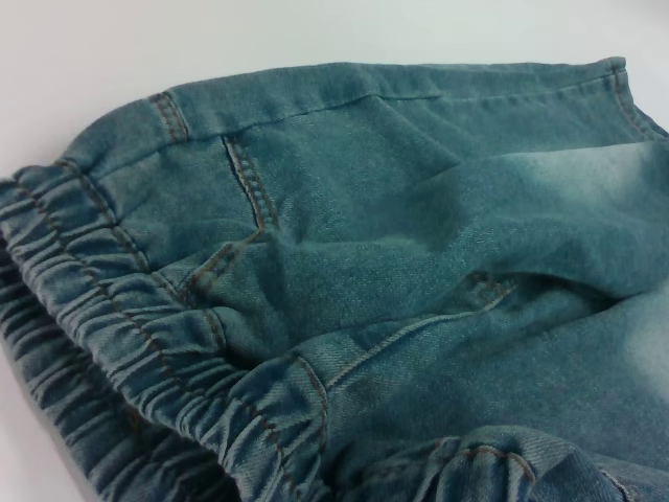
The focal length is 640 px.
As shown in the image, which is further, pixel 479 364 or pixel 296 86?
pixel 296 86

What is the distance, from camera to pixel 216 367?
0.212 m

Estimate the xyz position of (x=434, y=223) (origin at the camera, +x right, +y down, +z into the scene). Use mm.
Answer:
(50, -15, 298)

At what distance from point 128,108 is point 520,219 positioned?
0.187 meters

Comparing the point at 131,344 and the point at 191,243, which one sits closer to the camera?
the point at 131,344

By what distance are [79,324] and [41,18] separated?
0.188 meters

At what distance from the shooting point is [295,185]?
0.305 m

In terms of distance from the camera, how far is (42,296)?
0.674ft

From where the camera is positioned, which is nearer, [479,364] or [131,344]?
[131,344]

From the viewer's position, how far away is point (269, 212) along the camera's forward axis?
290 mm

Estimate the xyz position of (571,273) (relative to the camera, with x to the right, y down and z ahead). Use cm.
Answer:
(12.3, 1.0, 32.3)

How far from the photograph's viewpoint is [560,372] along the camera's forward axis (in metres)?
0.300

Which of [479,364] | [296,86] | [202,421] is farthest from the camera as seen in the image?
[296,86]

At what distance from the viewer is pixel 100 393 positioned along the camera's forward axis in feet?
0.676

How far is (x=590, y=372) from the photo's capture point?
0.307 metres

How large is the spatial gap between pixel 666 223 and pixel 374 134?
189mm

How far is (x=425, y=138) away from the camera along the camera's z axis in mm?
362

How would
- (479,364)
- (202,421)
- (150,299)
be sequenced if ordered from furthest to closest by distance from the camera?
(479,364) > (150,299) > (202,421)

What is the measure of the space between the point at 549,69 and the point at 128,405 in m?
0.415

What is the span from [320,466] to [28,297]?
0.115 metres

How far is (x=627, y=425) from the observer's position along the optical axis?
0.298m

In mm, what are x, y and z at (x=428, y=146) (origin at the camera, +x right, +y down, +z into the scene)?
(57, -61, 361)

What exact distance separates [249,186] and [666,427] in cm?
22.9
